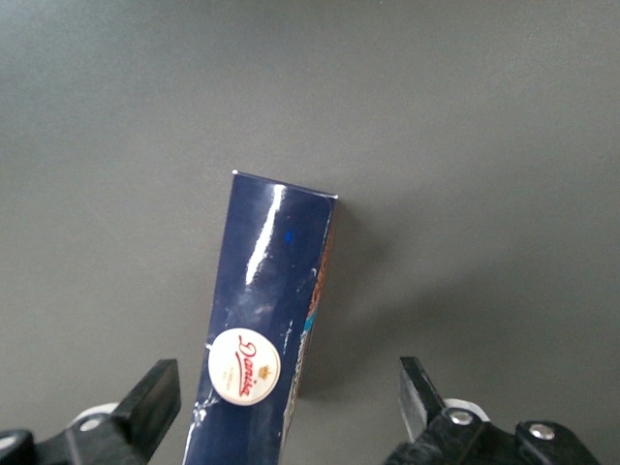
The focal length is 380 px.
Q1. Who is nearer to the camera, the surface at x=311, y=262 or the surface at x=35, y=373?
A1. the surface at x=311, y=262

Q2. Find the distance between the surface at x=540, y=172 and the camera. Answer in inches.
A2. 9.7 inches

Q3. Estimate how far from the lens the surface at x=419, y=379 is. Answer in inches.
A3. 4.9 inches

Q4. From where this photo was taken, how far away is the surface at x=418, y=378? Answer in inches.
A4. 4.9 inches

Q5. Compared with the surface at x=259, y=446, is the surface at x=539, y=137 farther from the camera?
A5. yes

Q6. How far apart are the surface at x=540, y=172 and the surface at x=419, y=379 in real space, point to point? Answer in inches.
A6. 7.4 inches

